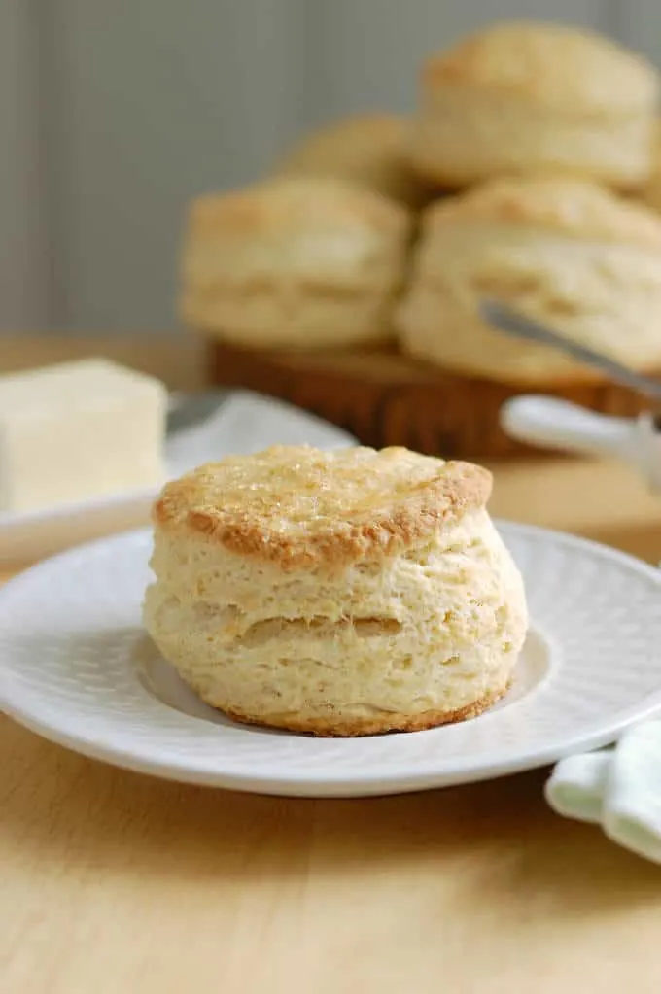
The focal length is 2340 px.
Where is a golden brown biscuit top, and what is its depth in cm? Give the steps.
Location: (320, 502)
Opposite edges: (153, 511), (490, 490)
Apparent size = √((490 − 153)² + (511 − 490)²) = 338 px
Physical size ≈ 6.3 cm
Distance = focal length × physical size / apparent size = 2340 × 6.3 / 338 = 43.6 cm
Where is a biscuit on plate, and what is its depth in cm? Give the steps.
Location: (335, 590)
Opposite edges: (153, 565), (526, 616)
Apparent size = √((526 − 153)² + (616 − 565)²) = 376 px
Physical size ≈ 6.8 cm
Distance = focal length × physical size / apparent size = 2340 × 6.8 / 376 = 42.3 cm
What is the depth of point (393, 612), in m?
0.420
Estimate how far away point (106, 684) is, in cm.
44.0
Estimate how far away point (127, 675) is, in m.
0.446
